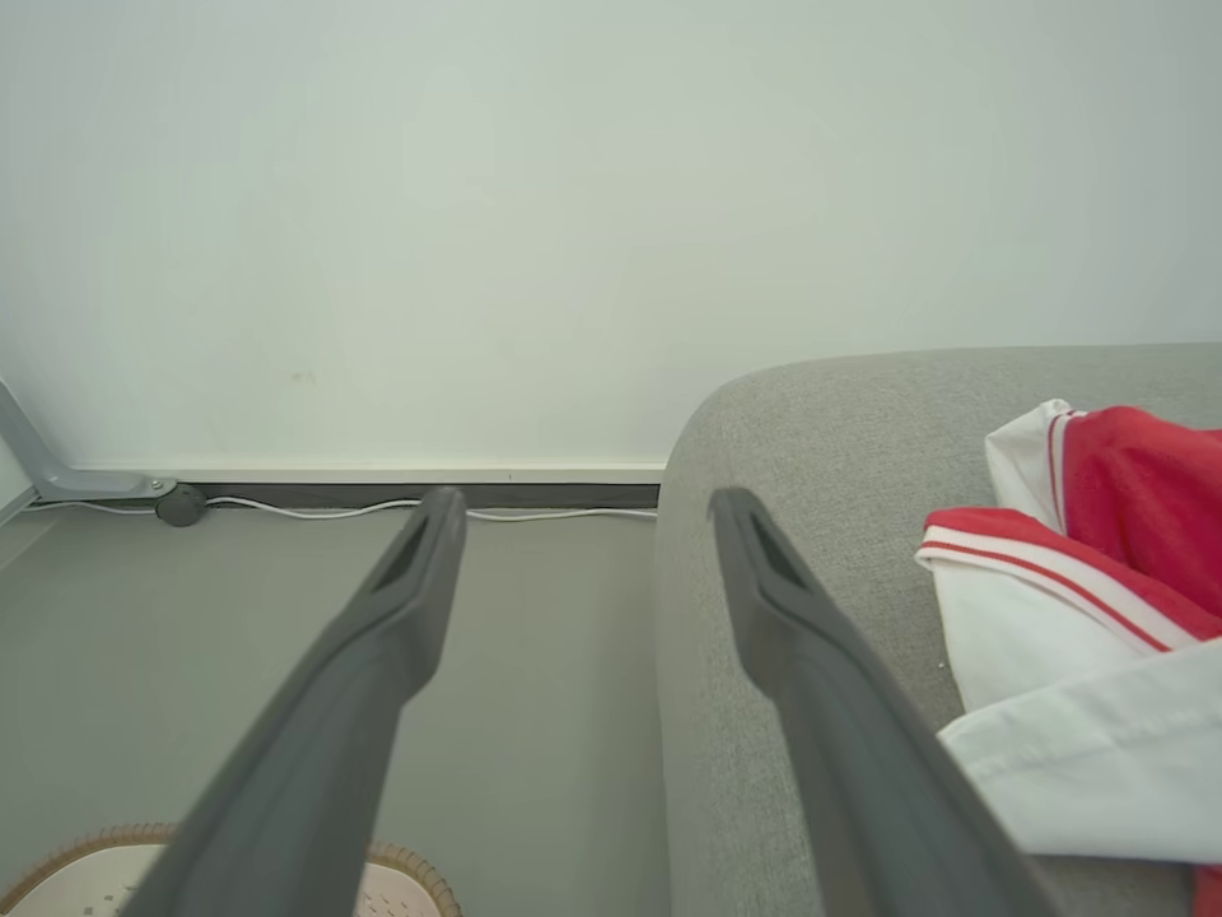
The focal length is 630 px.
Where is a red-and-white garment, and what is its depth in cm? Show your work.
Position in the image: (1157, 590)
Edge pixels: (1148, 414), (1148, 859)
Apparent span = 859 - 414 = 445 px
Physical span: about 11.3 cm
Depth = focal length * physical span / apparent span = 630 * 11.3 / 445 = 16.0 cm
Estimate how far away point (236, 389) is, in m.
0.789
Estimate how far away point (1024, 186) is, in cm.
56.9
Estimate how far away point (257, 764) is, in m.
0.061
